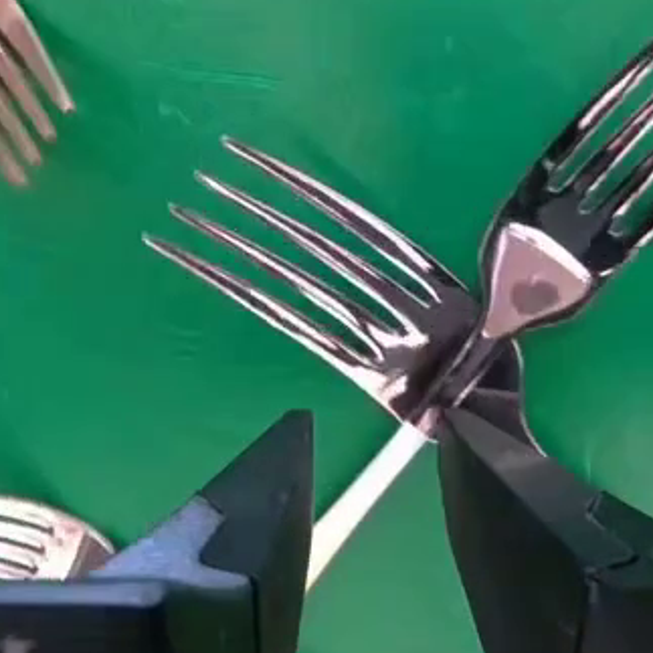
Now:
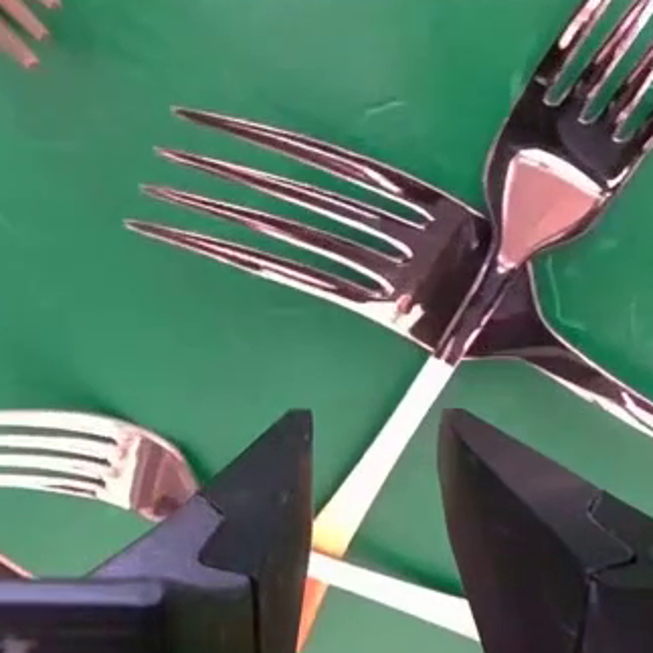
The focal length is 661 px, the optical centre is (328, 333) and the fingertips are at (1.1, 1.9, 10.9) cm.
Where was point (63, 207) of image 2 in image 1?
[36, 297]
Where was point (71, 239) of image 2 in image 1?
[39, 326]
